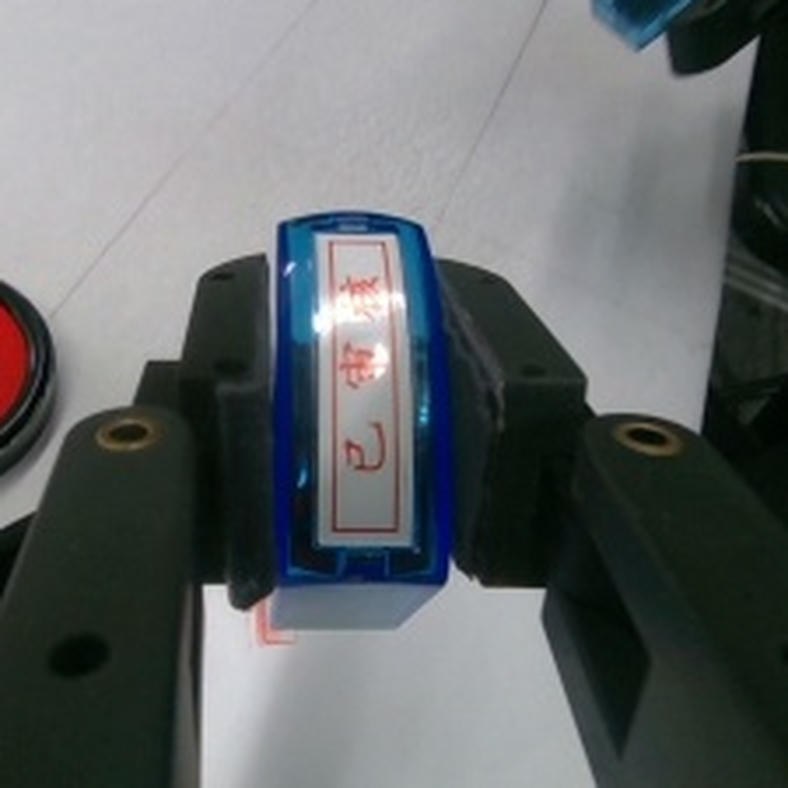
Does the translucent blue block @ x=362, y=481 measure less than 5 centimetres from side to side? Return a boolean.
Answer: true
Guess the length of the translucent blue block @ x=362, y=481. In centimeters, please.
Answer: I make the translucent blue block @ x=362, y=481 about 6 centimetres.
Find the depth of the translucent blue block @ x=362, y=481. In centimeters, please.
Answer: 9 centimetres.
